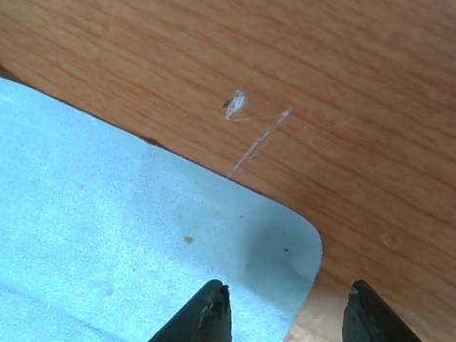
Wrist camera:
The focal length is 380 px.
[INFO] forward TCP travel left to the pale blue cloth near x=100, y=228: 2.0 centimetres
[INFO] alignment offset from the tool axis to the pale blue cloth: left: 5.5 centimetres, then up: 0.5 centimetres
